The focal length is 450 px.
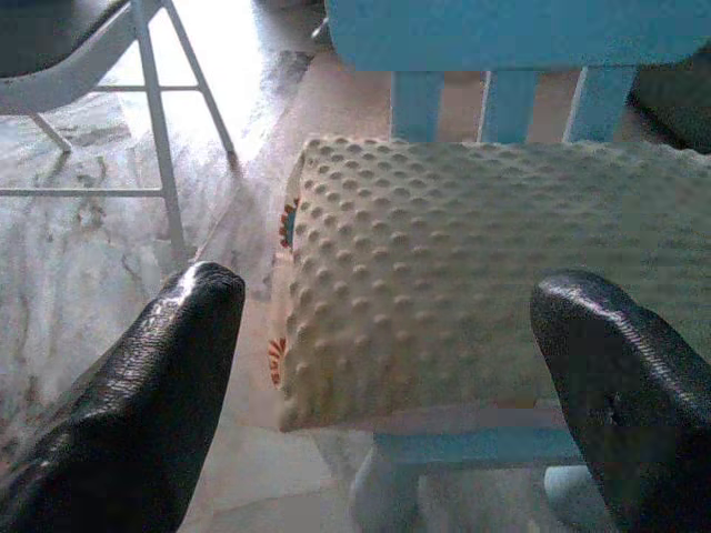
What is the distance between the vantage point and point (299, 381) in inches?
11.15

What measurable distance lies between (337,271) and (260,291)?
0.52 m

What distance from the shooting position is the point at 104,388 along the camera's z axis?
0.197ft

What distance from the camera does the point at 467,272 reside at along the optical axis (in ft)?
1.02

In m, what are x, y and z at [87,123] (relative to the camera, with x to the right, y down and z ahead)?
(-0.669, -0.358, 1.101)

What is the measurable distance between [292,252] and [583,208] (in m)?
0.23

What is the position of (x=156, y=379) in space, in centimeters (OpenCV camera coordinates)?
(-2.9, 1.5, 6.3)

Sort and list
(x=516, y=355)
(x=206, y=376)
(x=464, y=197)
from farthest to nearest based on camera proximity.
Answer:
(x=464, y=197) > (x=516, y=355) > (x=206, y=376)

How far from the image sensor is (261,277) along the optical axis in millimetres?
827

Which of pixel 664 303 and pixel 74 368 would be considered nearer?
pixel 664 303

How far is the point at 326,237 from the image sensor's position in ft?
1.09

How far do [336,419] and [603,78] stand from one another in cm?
37.8

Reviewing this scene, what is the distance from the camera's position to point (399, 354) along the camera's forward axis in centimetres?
28.4

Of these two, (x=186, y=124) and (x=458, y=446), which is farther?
(x=186, y=124)

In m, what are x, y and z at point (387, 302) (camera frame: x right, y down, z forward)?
(0.018, 0.022, 0.297)

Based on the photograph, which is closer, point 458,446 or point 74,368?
point 458,446

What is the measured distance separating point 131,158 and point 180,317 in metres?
1.09

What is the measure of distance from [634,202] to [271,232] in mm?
663

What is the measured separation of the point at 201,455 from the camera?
0.08 m

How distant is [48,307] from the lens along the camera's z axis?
795 mm

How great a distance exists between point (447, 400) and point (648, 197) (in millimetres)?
234

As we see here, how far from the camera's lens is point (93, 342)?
0.76 metres

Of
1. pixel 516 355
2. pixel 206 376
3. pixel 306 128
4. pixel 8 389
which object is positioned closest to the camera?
pixel 206 376
